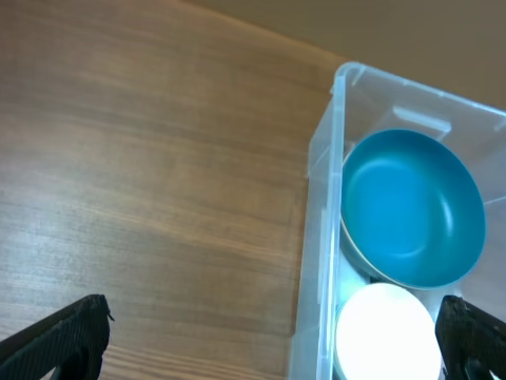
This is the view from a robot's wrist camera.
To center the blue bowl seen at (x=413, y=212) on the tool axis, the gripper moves 19.0 cm right and 16.0 cm down.
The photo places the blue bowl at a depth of 46.8 cm.
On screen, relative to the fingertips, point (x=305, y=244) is higher.
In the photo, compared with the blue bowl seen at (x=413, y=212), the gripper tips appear lower.
